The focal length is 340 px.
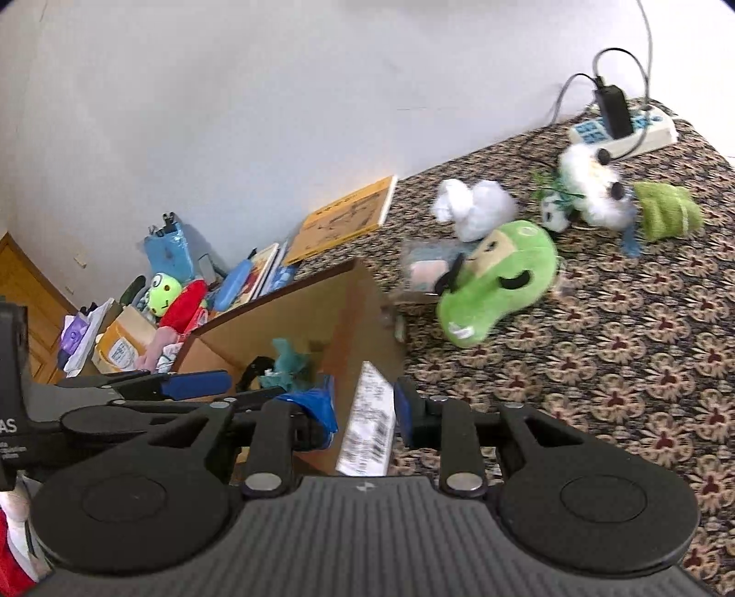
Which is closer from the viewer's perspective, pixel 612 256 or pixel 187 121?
pixel 612 256

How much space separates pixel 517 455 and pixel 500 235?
0.260 meters

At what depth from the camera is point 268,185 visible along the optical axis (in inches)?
31.56

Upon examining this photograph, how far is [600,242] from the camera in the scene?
30.4 centimetres

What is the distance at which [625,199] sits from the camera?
0.271 meters

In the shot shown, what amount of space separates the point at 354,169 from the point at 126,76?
707mm

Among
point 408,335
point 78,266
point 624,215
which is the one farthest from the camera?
point 78,266

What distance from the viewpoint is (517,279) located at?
253mm

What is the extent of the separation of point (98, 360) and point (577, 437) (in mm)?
1131

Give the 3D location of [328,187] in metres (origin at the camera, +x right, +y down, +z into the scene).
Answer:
(-0.091, -0.261, 0.770)

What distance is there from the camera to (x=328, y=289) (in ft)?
1.223

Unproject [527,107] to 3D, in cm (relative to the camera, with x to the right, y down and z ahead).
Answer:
(30.0, -35.9, 51.8)

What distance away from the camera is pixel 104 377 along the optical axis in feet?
0.588

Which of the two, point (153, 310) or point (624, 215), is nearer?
point (624, 215)

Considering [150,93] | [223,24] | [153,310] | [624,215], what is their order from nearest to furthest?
[624,215] → [223,24] → [150,93] → [153,310]

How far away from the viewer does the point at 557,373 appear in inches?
9.84

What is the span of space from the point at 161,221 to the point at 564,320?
3.789 ft

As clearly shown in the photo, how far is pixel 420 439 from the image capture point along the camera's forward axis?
8.9 centimetres

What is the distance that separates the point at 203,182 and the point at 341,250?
0.505 metres

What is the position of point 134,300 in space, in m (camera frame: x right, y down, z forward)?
(-0.754, 0.004, 0.927)

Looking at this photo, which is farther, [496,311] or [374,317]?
[374,317]

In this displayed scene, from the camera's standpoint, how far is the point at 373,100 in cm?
59.4

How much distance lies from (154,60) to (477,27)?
0.741 m
